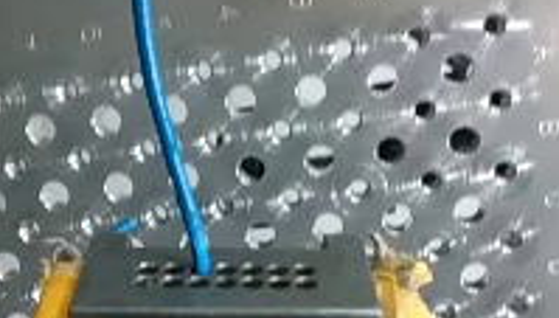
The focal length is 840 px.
Q: What's the additional depth of the surface at (18,142) compared with the grey connector @ (220,302), in inches?
A: 5.3
Q: Quick one: depth of the surface at (391,83), in inches?
A: 9.5
Q: Give me the range from the camera to the surface at (82,57). In inches, please.
A: 9.6
Q: Please identify which of the surface at (60,18) and the surface at (110,308) is nearest the camera.
A: surface at (110,308)
